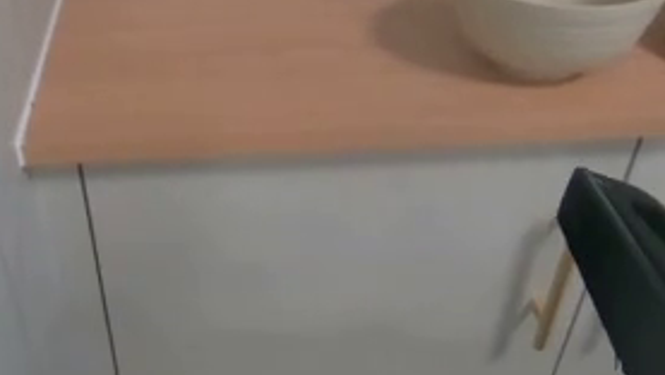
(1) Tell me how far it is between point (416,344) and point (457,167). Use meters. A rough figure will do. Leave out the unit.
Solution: 0.18
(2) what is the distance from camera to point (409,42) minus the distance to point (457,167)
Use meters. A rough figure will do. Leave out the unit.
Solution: 0.08
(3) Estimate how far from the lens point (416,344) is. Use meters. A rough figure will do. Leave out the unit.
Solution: 0.63
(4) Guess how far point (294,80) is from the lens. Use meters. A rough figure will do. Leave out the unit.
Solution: 0.54
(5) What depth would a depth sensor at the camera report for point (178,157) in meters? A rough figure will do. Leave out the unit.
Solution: 0.47
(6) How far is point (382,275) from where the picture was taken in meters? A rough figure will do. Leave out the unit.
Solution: 0.58
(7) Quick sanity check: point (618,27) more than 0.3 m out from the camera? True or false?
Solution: True.
